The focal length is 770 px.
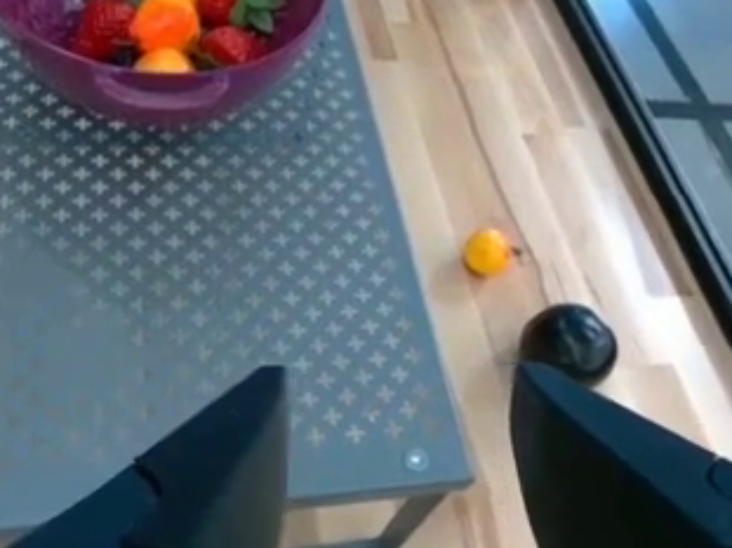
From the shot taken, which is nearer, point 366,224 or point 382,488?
point 382,488

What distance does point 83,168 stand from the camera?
1.150 ft

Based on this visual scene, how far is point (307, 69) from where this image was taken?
42.2 cm

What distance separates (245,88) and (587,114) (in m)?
0.433

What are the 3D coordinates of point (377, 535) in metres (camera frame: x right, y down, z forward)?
(0.006, 0.144, 0.422)

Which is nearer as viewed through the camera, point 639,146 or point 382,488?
point 382,488

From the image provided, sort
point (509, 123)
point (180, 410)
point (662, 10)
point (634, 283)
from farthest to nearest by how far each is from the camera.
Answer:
point (662, 10) → point (509, 123) → point (634, 283) → point (180, 410)

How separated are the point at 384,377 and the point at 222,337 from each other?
0.069 metres

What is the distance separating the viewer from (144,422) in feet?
0.947

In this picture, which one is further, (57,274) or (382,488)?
(57,274)

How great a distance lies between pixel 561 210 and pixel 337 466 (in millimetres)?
365

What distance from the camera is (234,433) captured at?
3.23 inches

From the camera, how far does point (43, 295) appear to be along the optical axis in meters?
0.309

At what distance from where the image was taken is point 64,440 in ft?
0.910

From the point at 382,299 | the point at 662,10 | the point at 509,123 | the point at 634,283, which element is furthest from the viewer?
the point at 662,10

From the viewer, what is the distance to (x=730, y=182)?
2034mm

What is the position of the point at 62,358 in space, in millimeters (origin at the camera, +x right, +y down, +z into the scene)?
(-118, 33, 296)

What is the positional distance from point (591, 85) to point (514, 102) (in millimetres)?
87

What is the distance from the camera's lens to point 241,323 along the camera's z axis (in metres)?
0.322

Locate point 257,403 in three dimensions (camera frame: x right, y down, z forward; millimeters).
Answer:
(-13, 16, 92)

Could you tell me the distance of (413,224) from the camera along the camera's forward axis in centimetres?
55.7

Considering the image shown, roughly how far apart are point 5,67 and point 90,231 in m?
0.111

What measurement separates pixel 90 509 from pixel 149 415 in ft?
0.767
